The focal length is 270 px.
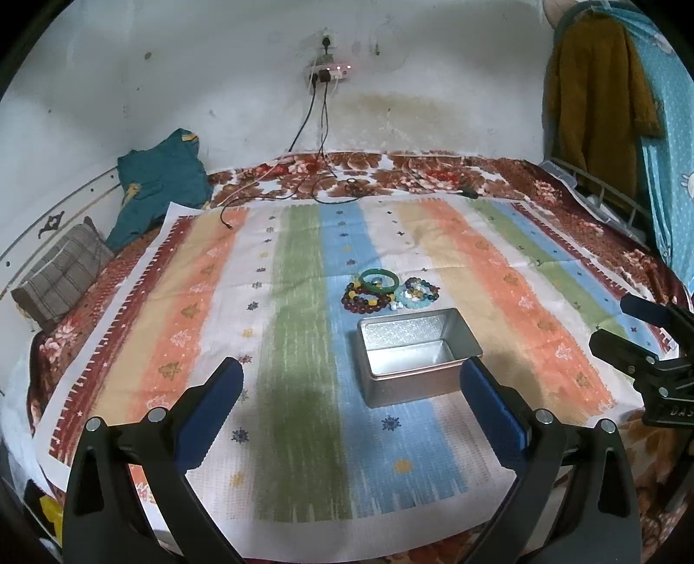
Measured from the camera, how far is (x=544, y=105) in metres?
0.88

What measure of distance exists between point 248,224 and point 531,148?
1.42m

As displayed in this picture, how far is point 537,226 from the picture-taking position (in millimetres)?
738

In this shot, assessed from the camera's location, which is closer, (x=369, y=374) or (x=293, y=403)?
(x=369, y=374)

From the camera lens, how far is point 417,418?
285 mm

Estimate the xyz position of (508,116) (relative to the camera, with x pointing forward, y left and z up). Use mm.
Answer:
(957, -781, 842)

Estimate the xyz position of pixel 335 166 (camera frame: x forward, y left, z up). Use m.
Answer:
(1.006, 0.064, 0.484)

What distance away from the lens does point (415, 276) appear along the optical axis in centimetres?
51.1

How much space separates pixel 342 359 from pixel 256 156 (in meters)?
1.00

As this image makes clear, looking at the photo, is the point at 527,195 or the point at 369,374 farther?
the point at 527,195

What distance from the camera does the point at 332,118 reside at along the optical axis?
37.28 inches

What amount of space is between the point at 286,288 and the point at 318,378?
0.20 meters

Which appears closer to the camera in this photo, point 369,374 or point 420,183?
point 369,374

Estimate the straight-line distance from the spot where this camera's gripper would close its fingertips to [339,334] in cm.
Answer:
27.3

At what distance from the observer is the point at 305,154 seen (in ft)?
3.35

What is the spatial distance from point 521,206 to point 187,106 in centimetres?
145.6

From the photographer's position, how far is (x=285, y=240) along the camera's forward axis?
0.62 m

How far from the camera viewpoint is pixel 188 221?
71.9 centimetres

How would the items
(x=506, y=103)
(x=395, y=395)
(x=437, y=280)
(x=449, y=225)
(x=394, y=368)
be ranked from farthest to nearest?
(x=506, y=103) > (x=449, y=225) > (x=437, y=280) > (x=394, y=368) > (x=395, y=395)

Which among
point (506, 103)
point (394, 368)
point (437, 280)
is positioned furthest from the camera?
point (506, 103)

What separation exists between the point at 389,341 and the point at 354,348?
5.3 centimetres

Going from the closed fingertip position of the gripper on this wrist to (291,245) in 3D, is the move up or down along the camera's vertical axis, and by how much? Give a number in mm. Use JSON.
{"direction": "up", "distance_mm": 130}

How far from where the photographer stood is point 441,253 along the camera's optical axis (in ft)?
1.88

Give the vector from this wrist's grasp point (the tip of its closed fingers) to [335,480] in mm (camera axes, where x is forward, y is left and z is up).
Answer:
(94, 17, -167)

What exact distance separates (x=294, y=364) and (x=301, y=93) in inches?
40.66

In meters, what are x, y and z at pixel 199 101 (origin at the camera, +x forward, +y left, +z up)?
(0.794, 0.648, 0.788)

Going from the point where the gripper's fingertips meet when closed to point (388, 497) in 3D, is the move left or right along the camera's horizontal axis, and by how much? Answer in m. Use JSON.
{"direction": "right", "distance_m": 0.038}
